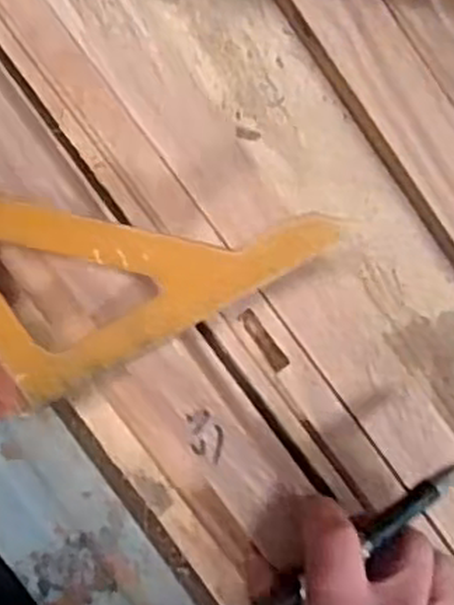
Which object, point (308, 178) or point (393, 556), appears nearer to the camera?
point (393, 556)

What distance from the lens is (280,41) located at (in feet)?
1.352

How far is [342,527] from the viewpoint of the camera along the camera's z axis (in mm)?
356

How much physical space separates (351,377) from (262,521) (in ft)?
0.281

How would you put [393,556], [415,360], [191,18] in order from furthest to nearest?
[415,360], [191,18], [393,556]

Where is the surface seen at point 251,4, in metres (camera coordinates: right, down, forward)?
(0.013, -0.158, 0.407)

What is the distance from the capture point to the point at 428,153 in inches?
15.22

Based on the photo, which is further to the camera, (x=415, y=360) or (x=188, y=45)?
(x=415, y=360)

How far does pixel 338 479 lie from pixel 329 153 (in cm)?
17.1

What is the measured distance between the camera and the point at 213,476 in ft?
1.244

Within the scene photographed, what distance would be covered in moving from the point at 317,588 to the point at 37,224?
0.194m

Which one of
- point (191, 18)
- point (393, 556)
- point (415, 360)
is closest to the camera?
point (393, 556)

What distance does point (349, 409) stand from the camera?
41.6 centimetres

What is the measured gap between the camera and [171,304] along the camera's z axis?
1.116 ft

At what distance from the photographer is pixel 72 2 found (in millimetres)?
368

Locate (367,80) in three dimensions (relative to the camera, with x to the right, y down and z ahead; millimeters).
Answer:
(68, -107, 376)

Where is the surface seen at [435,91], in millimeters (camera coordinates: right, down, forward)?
(100, -102, 381)

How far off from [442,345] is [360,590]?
15.6cm

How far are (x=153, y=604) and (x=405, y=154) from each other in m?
0.299

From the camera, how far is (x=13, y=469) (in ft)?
1.538

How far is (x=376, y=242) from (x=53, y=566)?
0.270m

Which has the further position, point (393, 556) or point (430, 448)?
point (430, 448)

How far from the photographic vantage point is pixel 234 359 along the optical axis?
408 mm
